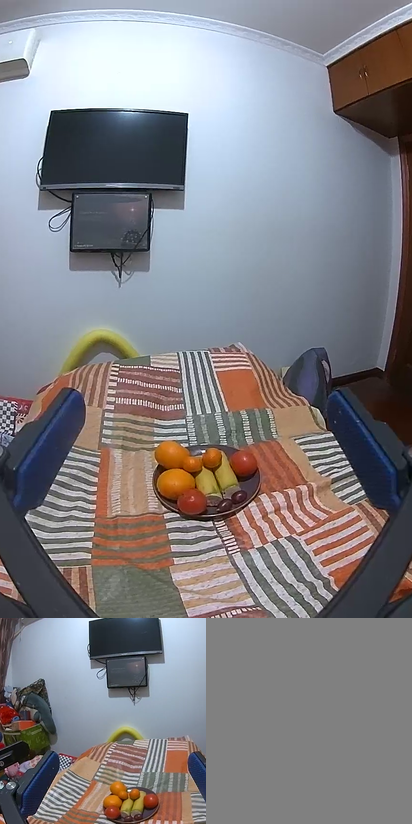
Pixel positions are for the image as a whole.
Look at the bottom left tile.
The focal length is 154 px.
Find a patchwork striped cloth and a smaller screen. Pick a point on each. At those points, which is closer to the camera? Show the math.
Patchwork striped cloth: at (127, 762), depth ≈ 72.7 cm
Smaller screen: at (127, 672), depth ≈ 141.2 cm
Comparison: 72.7 < 141.2
Answer: patchwork striped cloth
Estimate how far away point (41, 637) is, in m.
1.624
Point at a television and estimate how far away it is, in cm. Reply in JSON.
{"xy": [125, 635], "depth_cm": 136.2}
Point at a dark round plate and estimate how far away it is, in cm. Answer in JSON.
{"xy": [150, 814], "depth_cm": 39.3}
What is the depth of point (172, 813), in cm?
38.9
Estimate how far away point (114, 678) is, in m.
1.445
